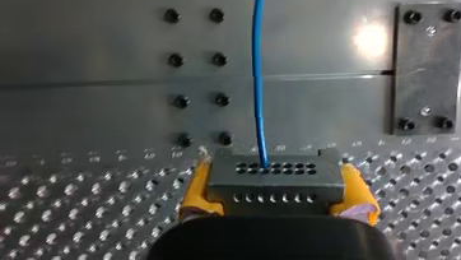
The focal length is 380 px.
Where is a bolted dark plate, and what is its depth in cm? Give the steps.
Location: (425, 69)
Opposite edges: (422, 134), (431, 3)
Span in the image = √((431 - 422)² + (134 - 3)²) = 131 px
Physical span ≈ 9.8 cm
Distance from the camera = focal length · physical span / span in the image = 380 · 9.8 / 131 = 28.4 cm
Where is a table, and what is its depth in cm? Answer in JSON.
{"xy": [78, 222], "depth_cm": 29.7}
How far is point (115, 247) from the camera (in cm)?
30.5
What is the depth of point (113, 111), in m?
0.278
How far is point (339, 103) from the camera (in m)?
0.292
